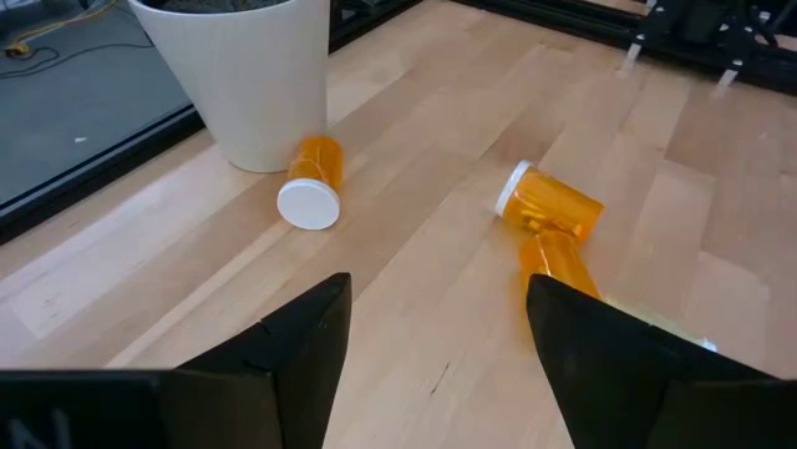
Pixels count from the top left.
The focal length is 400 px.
### Moving the orange bottle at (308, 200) toward the white pot at (244, 56): up or down, as seen in the picture?
up

### Looking at the picture, are the fingertips to the right or to the left of the white pot at (244, 56)?
right

### In this image, should the gripper shift left or right to narrow the gap between itself and the orange bottle?
left

